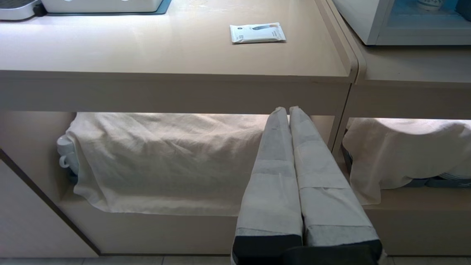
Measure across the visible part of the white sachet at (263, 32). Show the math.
Actual size ~ 12.2 cm
Edge pixels: (231, 34), (282, 31)
Size in the image = sqrt((282 - 231)**2 + (34 - 31)**2) = 51 px
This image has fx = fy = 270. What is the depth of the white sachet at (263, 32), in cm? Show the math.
Distance = focal length * actual size / size in the image = 270 * 12.2 / 51 = 64.6 cm
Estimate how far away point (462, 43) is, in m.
0.610
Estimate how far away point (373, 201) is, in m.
0.901
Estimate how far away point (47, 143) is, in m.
0.808
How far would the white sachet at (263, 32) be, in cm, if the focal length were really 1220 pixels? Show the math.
Distance = focal length * actual size / size in the image = 1220 * 12.2 / 51 = 291.8 cm
